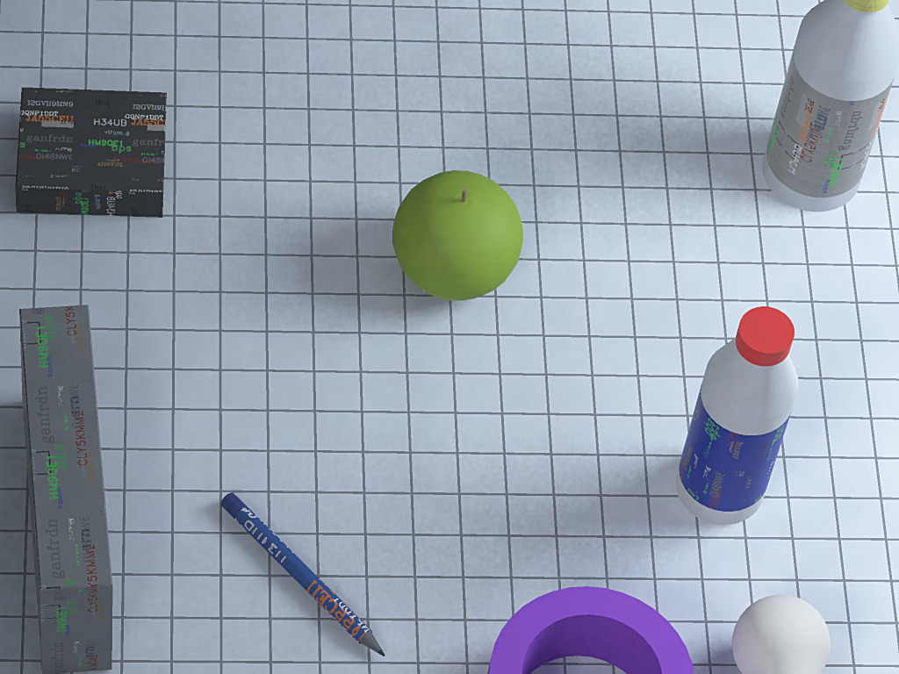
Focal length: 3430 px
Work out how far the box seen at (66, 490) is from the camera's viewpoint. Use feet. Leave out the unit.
5.9
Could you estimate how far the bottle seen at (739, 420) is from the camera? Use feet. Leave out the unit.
6.1
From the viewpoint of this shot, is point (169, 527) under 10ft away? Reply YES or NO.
YES
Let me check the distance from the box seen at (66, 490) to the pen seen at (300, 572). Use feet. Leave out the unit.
0.5
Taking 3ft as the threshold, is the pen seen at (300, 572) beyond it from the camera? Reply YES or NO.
YES
